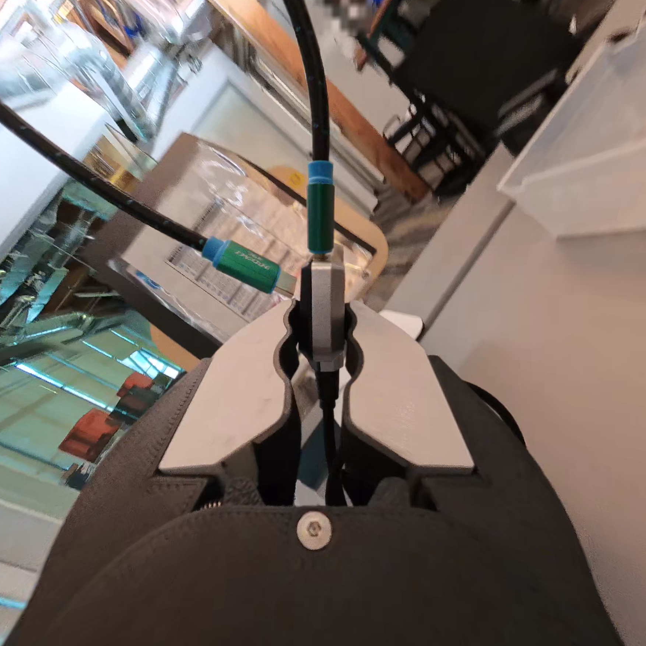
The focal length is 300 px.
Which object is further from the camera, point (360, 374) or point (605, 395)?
point (605, 395)

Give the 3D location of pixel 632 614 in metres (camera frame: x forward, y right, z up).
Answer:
(0.167, 0.175, -0.166)

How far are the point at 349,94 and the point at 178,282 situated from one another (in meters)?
5.29

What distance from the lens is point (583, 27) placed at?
2.30m

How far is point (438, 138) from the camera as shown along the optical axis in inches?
84.46

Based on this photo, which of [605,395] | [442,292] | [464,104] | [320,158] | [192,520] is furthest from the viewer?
[464,104]

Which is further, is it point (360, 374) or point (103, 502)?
point (360, 374)

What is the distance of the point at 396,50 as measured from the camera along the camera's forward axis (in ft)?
13.41

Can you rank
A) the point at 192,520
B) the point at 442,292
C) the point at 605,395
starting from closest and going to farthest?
the point at 192,520, the point at 605,395, the point at 442,292

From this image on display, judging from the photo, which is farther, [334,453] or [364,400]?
[334,453]

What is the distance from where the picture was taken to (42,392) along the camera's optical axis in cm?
417.6

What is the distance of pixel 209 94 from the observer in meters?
3.47

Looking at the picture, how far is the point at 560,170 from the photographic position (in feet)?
0.93

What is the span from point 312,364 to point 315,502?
287 millimetres

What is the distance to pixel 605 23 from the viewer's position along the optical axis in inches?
26.18

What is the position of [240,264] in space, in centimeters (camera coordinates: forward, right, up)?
(12.5, -3.5, 2.5)

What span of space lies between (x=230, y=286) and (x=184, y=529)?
41.5 cm

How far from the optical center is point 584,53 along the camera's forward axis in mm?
671

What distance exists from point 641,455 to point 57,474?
15.132 feet

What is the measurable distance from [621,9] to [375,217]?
3586 millimetres

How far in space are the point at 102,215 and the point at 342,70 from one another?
3973 mm

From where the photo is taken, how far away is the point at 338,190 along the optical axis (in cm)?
417.6

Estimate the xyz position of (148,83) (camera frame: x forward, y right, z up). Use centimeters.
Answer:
(277.1, -162.0, 222.7)
